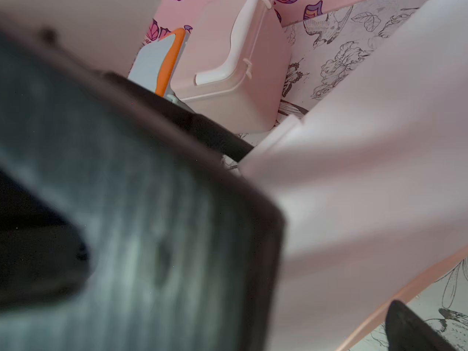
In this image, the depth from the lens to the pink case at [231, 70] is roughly thirty-eight centimetres.
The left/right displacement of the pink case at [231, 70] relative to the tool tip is five centimetres to the left.
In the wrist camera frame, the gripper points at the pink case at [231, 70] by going up.
